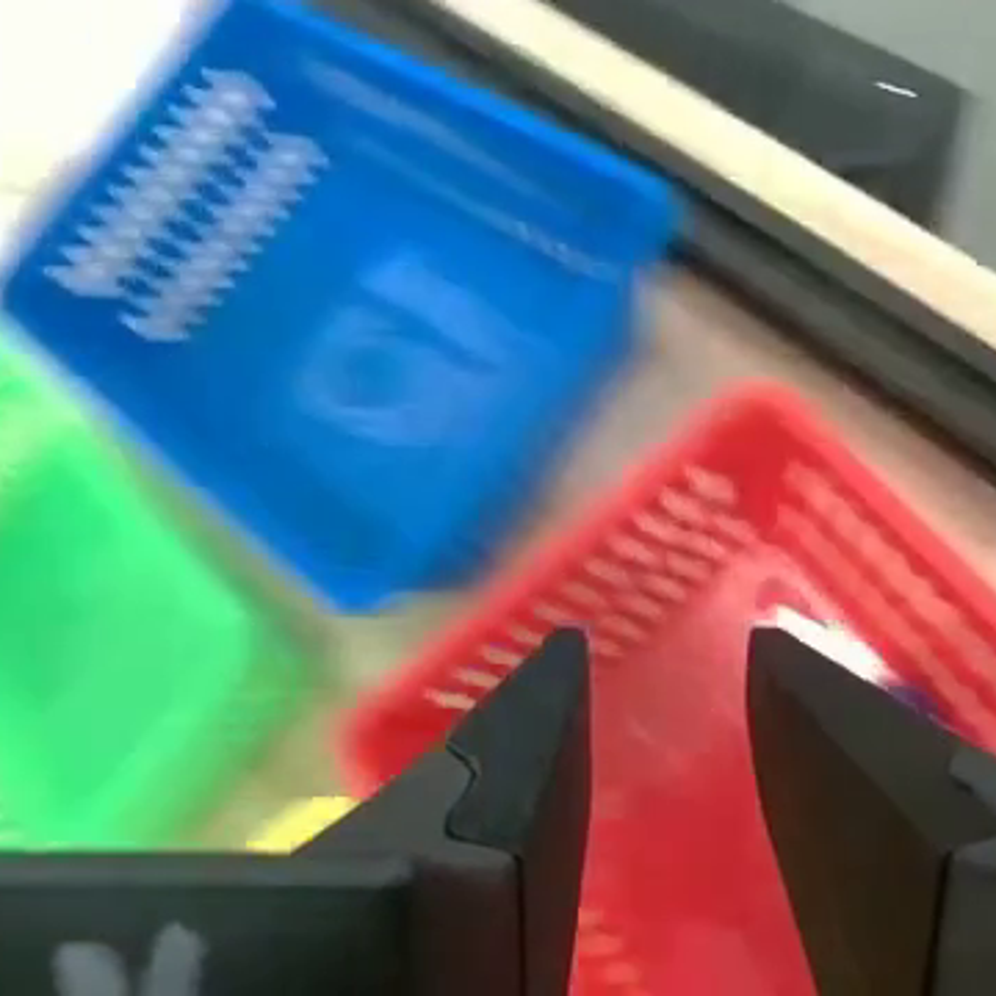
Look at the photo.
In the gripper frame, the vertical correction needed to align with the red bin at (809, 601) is 4.0 cm down.
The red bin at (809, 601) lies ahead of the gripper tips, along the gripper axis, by 9.4 cm.
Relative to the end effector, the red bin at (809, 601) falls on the right.
